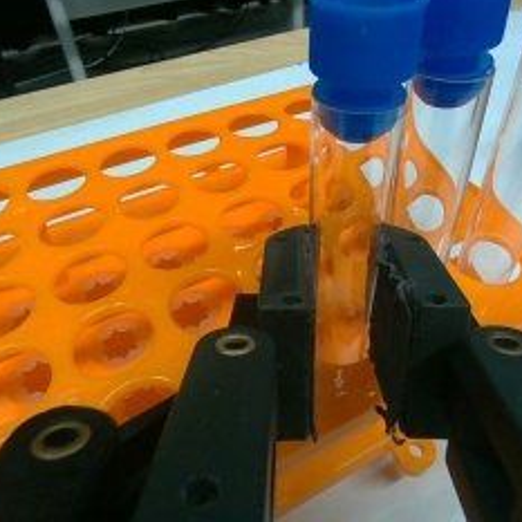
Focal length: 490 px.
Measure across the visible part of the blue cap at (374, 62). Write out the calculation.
True size ~ 1.3 cm
Endpoints: (310, 62), (415, 62)
Apparent size = 415 - 310 = 105 px
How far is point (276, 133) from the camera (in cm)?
16.8
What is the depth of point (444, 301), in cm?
7.2
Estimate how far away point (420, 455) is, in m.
0.114
